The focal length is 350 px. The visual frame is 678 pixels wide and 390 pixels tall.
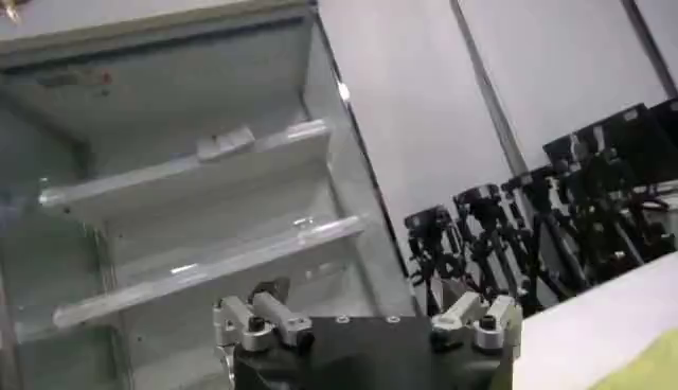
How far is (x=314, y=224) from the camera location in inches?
57.44

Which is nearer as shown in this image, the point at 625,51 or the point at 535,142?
the point at 535,142

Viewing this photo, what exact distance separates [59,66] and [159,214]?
0.57m

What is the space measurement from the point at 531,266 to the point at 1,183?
69.61 inches

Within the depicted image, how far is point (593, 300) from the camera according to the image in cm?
62.0

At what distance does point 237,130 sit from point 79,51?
1.660ft

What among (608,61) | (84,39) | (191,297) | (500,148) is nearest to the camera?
(84,39)

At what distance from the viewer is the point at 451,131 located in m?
1.90

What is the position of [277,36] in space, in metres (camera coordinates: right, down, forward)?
(-0.218, -0.562, 1.204)

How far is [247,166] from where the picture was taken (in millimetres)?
1230

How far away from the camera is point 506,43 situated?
2071 mm

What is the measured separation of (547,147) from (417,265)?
1.17m

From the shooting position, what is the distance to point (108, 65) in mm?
1070

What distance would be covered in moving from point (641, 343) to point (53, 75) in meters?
1.51

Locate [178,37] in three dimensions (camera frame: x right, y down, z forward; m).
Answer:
(-0.515, -0.515, 1.106)

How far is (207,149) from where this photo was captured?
3.500ft

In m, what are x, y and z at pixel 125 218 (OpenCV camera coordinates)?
(-0.825, 0.075, 1.334)

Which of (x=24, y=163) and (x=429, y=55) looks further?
(x=429, y=55)

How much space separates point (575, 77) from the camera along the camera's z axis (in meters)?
2.12

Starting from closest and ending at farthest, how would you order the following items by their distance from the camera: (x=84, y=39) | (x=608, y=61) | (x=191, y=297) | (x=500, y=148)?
(x=84, y=39) → (x=191, y=297) → (x=500, y=148) → (x=608, y=61)

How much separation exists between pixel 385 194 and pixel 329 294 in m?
0.60

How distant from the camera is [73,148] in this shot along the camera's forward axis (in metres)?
1.33

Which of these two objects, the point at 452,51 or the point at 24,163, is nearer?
the point at 24,163
